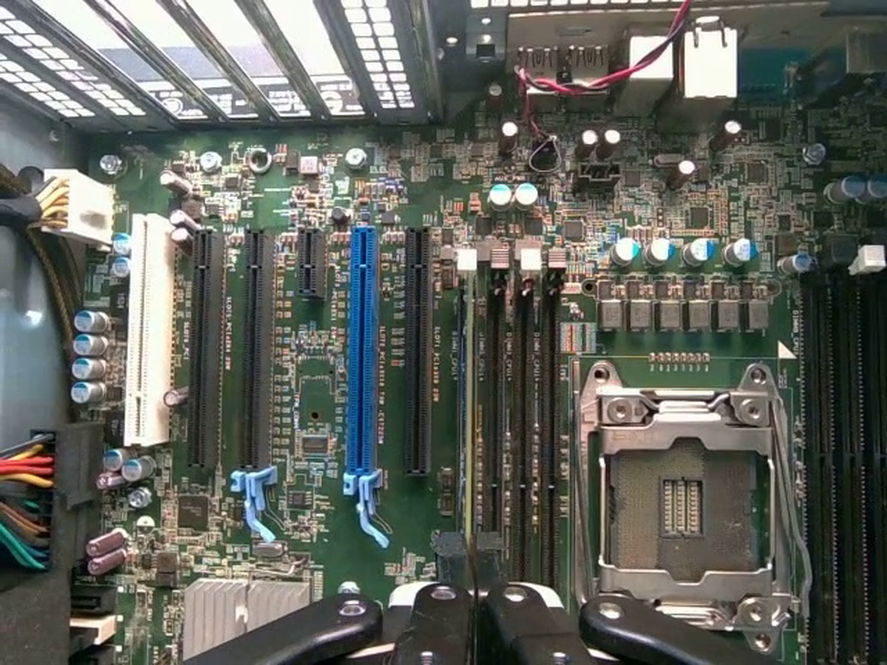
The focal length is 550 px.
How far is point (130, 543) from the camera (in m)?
0.212
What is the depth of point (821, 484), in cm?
19.4
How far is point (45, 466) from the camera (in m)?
0.190
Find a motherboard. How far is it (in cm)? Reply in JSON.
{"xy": [390, 340], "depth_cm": 20.9}
